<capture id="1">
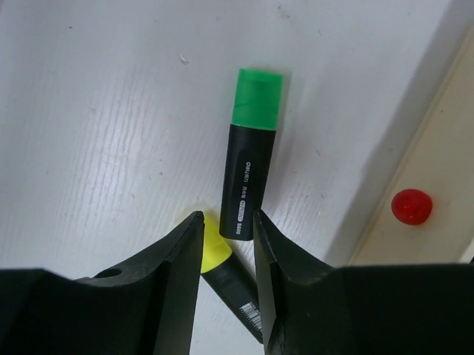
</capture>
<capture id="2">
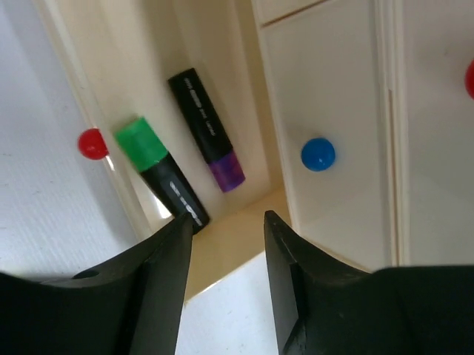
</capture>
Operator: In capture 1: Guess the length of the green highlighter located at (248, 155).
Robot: Looks like 10.4 cm.
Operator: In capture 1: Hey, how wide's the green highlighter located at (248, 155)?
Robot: 2.7 cm or so.
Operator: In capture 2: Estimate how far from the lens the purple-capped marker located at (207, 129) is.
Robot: The depth is 23.6 cm.
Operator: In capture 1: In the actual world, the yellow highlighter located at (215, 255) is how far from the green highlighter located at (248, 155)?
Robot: Around 6.8 cm.
